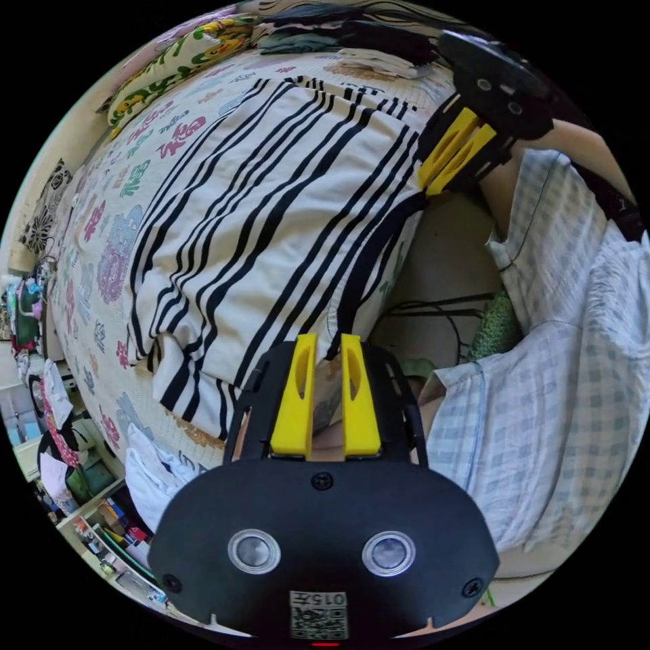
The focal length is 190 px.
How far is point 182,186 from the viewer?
0.178 metres

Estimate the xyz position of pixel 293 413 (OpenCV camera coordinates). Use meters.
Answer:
(-0.013, 0.033, 0.072)

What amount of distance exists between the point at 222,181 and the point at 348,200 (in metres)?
0.165

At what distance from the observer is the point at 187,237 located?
183 mm

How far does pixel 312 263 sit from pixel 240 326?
9.7 cm

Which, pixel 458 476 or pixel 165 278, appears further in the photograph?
pixel 165 278

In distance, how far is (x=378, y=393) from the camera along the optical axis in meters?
0.080

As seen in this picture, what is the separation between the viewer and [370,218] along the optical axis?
178 millimetres

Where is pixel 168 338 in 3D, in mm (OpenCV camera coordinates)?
(-190, 8, 181)

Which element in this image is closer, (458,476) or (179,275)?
(458,476)

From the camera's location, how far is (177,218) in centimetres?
18.1

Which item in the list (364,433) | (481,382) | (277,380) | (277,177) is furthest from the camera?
(277,177)

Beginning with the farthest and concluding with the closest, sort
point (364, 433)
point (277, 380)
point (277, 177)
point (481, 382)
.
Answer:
point (277, 177), point (481, 382), point (277, 380), point (364, 433)

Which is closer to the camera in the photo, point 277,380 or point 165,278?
point 277,380

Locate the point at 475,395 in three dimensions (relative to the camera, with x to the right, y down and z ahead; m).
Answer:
(0.132, 0.057, 0.133)

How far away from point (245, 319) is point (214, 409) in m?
0.112

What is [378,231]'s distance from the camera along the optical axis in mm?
180

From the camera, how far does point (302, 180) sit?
0.172 m

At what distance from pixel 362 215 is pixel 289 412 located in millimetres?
194

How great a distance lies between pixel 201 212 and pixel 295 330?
0.195m

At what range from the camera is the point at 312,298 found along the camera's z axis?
18.5 centimetres

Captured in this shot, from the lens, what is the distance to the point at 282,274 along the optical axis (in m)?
0.183

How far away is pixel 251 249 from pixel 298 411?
6.94 inches
